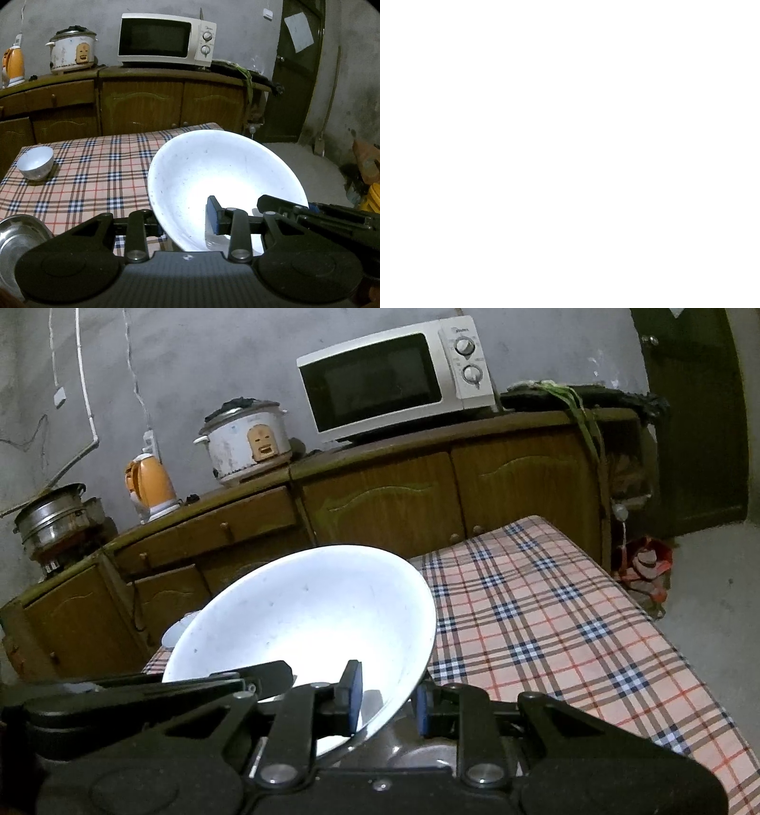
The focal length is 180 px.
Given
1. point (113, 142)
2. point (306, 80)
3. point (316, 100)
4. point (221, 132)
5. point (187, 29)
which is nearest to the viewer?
point (221, 132)

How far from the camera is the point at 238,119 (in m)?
0.935

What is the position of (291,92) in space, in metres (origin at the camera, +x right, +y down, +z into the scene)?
(1.134, -0.770, 1.623)

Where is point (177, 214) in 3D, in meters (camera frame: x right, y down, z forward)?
(-0.010, 0.044, 0.143)

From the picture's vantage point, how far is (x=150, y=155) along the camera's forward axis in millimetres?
565

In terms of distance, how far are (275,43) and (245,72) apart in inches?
35.28

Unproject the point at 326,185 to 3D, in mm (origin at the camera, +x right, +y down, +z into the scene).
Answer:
(1357, 233, 1359)

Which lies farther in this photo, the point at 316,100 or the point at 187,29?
the point at 316,100

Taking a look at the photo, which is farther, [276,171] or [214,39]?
[214,39]

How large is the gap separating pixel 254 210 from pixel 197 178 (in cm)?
7.0

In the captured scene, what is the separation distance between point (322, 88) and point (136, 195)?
245.5 cm

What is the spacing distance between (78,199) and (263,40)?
1648mm

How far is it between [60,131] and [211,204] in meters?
0.855

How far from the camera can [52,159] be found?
1.265 ft

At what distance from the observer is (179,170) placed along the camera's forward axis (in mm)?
170

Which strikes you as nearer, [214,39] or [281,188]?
[281,188]

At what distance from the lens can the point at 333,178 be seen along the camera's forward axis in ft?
4.871

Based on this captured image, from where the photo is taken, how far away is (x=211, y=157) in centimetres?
19.5

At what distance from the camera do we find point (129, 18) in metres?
0.565

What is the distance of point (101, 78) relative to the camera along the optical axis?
2.053 ft

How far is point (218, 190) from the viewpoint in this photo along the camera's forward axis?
0.626ft

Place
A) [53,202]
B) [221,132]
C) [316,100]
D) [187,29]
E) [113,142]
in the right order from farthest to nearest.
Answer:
[316,100], [187,29], [113,142], [53,202], [221,132]

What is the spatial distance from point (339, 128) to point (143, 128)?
7.636ft
